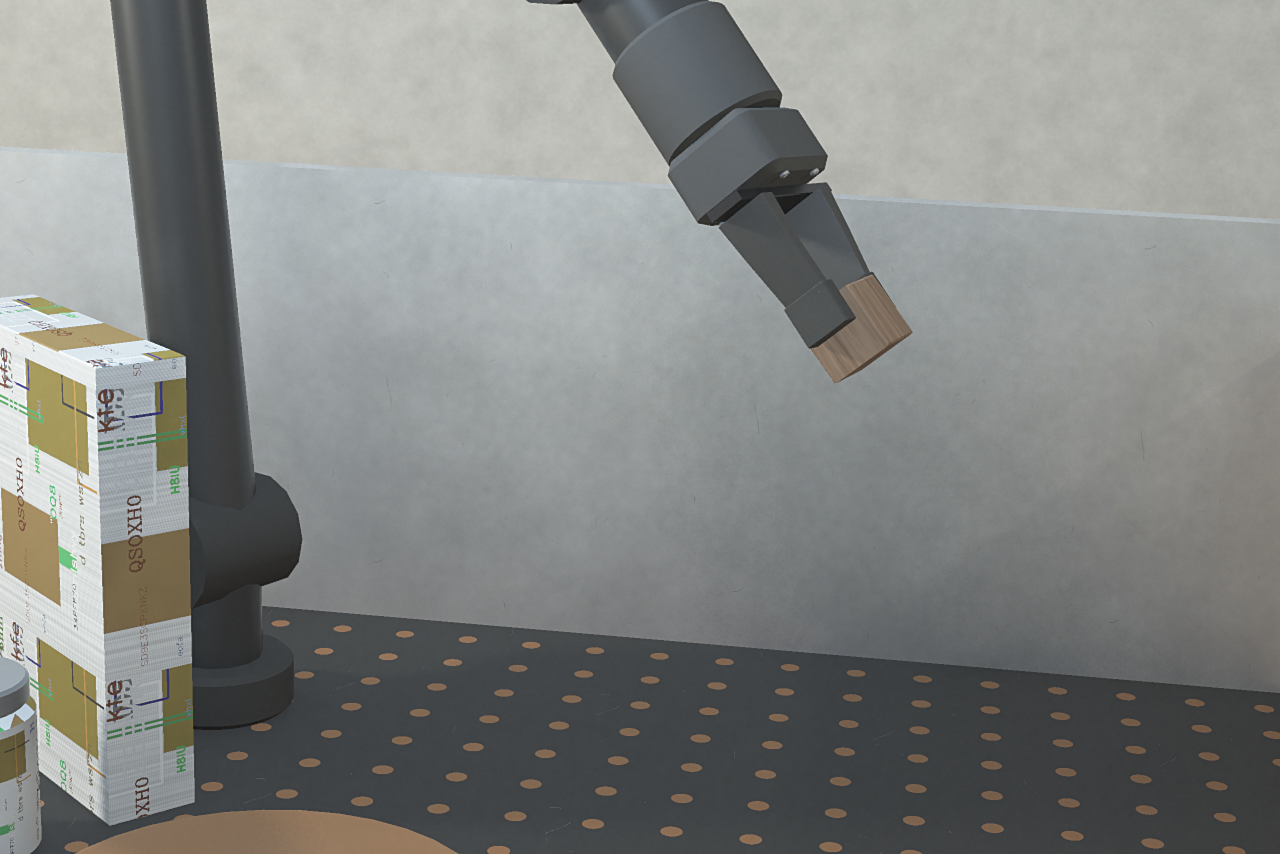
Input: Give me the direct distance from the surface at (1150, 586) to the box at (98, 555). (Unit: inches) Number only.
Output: 28.4
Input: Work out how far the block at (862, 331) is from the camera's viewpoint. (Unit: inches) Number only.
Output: 40.6
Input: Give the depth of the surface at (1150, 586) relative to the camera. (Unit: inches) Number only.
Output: 58.6
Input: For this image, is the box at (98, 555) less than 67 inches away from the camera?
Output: yep
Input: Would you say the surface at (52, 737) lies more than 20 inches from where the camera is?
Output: yep
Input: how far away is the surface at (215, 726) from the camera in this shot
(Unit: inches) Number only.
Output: 53.7
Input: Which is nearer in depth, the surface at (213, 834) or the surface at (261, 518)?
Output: surface at (213, 834)
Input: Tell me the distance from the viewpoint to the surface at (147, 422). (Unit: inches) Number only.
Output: 46.8
